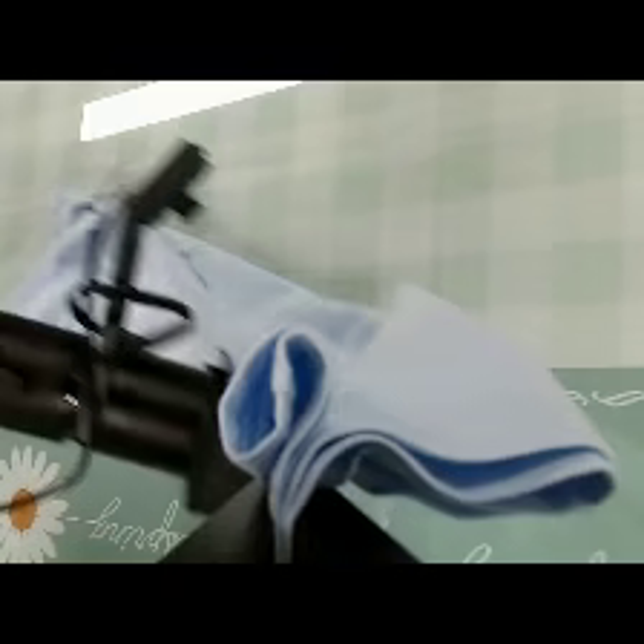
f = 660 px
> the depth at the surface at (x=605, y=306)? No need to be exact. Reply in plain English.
The surface at (x=605, y=306) sits 392 millimetres from the camera.
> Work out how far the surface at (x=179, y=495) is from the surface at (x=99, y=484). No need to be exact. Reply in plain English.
The vector from the surface at (x=179, y=495) to the surface at (x=99, y=484) has a length of 95 millimetres.
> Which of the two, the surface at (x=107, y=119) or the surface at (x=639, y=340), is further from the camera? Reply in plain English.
Between the surface at (x=107, y=119) and the surface at (x=639, y=340), the greater distance from the camera belongs to the surface at (x=107, y=119).
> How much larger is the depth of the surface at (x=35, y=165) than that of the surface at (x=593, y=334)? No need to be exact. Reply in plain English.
The range offset of the surface at (x=35, y=165) beyond the surface at (x=593, y=334) is 309 millimetres.
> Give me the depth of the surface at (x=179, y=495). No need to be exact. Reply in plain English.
The surface at (x=179, y=495) lies at roughly 532 millimetres from the camera.
